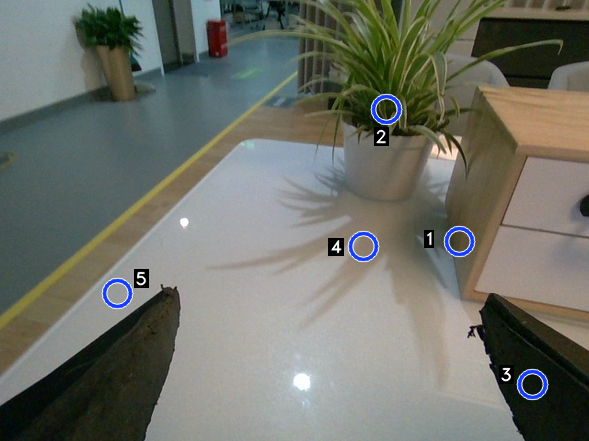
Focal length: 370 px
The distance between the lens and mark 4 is 57.0 cm.
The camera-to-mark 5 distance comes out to 47.2 cm.
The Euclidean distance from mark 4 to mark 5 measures 35.3 cm.
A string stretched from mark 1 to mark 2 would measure 23.0 cm.
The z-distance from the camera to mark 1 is 52.5 cm.
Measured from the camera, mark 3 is 8.1 cm away.
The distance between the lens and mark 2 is 57.5 cm.
